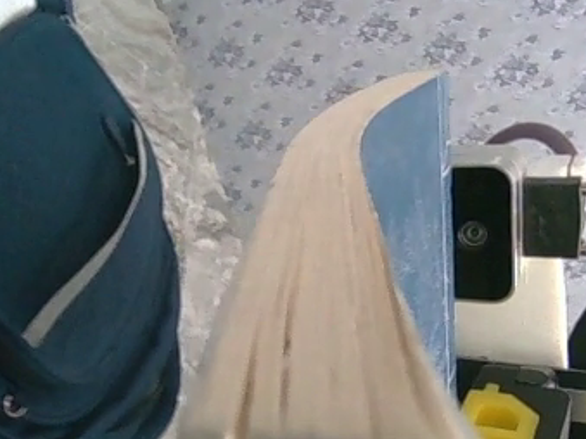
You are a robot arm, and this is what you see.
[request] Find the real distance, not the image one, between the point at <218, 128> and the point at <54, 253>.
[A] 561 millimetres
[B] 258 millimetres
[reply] A
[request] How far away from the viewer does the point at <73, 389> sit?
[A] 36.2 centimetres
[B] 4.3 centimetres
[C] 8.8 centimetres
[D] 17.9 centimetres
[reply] A
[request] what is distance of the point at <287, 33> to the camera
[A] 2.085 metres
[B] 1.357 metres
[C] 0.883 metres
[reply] C
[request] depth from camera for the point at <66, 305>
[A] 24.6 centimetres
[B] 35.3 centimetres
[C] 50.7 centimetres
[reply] B
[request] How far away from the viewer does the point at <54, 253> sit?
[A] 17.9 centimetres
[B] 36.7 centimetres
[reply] B
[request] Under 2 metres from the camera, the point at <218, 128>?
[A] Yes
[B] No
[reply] A
